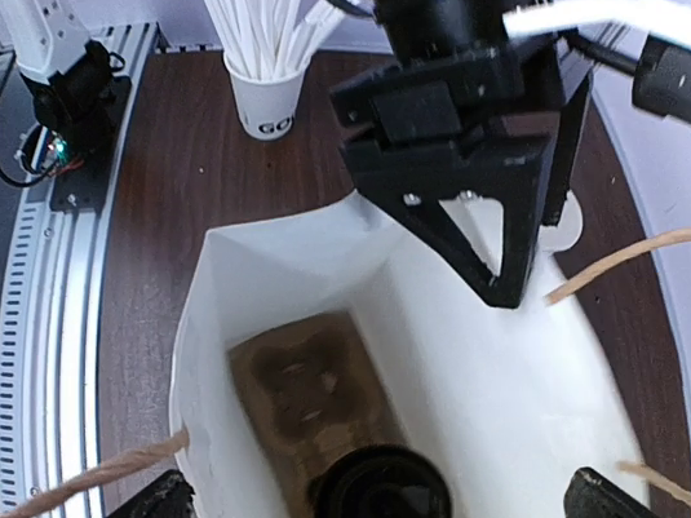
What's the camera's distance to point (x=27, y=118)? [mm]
About 462 millimetres from the camera.
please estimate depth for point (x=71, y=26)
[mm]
Around 305 millimetres.
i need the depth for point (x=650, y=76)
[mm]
Its depth is about 95 millimetres.
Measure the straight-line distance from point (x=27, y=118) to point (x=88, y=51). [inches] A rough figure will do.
It's about 9 inches.
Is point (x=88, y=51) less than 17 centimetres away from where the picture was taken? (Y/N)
N
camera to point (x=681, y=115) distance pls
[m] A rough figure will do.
Looks like 0.10 metres.
